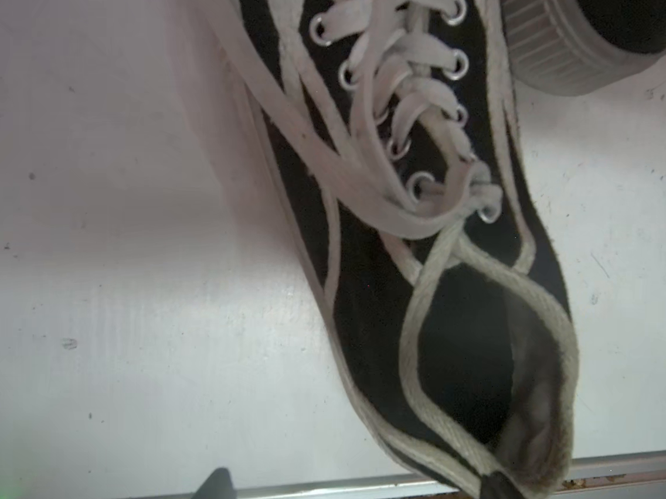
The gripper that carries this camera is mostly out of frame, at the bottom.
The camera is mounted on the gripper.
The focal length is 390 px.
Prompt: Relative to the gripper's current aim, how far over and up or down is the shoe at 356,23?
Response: Translate 2 mm right and 97 mm up.

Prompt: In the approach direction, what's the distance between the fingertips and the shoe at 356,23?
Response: It's 68 mm.

